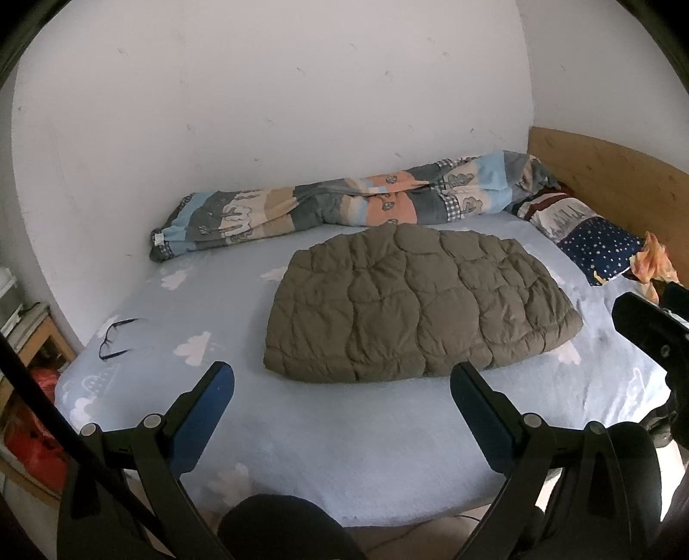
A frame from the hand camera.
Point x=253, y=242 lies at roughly 92.9 cm from the camera.
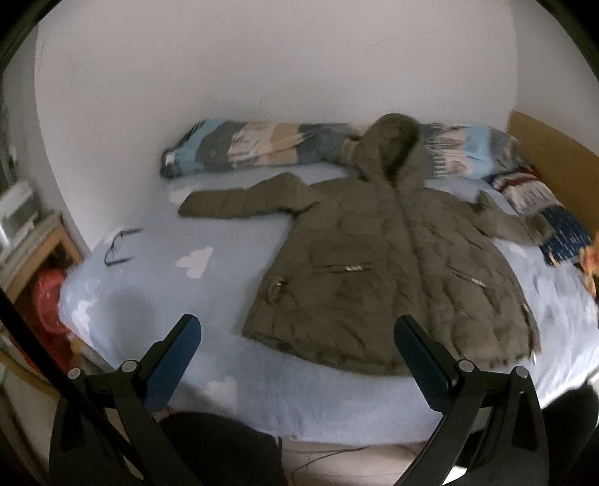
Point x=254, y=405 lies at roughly 25.7 cm from the camera.
